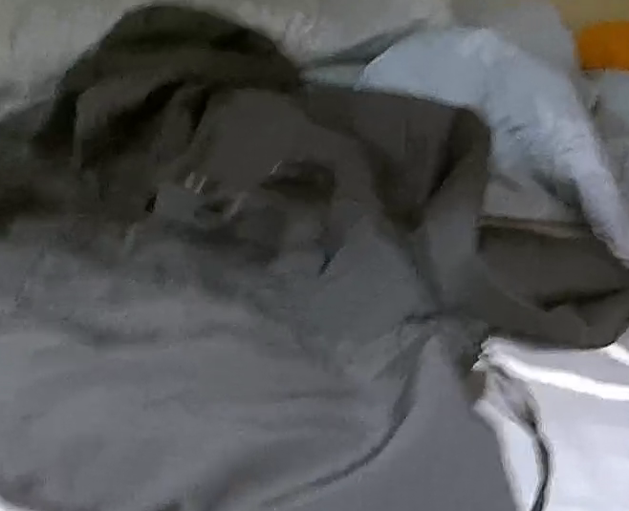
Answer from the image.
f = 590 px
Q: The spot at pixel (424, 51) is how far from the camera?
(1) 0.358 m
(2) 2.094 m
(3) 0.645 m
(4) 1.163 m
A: 3
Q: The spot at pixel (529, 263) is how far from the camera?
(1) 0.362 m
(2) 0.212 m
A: 1
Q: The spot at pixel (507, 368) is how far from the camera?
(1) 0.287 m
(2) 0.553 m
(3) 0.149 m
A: 1
